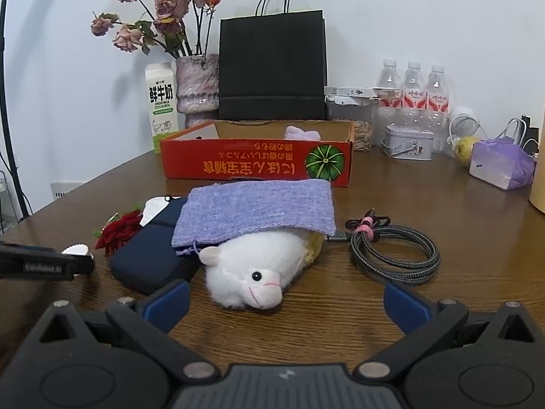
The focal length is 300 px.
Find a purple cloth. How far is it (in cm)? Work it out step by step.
Pixel: (219, 213)
Edge pixels: (177, 221), (332, 201)
Size in the image = sqrt((332 - 177)^2 + (221 - 201)^2) = 156 px
Physical size: about 13.6 cm
Depth = focal length * physical size / size in the image = 300 * 13.6 / 156 = 26.2 cm
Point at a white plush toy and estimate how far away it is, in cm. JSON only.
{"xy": [250, 269], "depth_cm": 20.0}
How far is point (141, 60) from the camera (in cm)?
76.8
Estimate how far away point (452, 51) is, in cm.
59.5
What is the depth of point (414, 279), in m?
0.23
